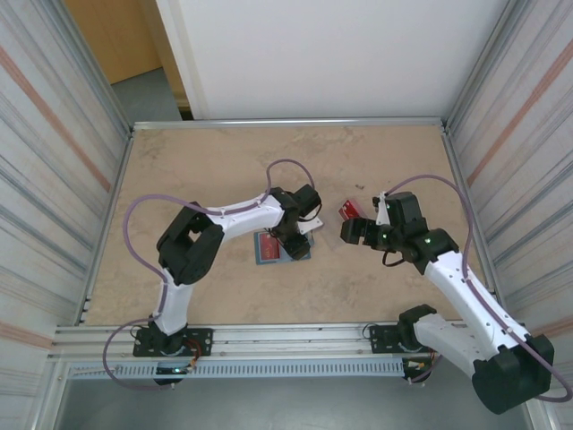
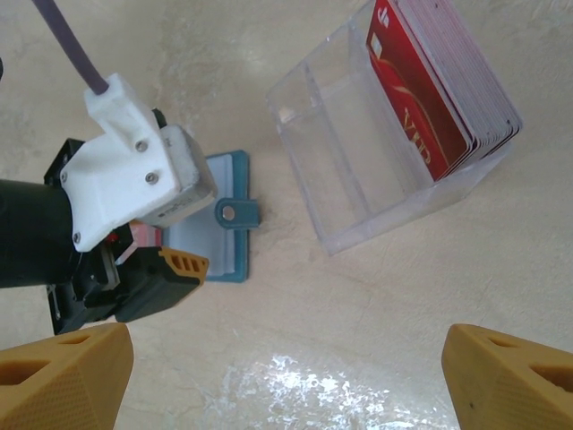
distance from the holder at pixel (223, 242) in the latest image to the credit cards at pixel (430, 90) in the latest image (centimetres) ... 19
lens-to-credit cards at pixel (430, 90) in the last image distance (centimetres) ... 15
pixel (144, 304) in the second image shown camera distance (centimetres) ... 21
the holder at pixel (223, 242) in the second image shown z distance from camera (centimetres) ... 28
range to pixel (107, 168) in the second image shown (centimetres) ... 17
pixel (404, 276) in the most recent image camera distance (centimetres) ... 22
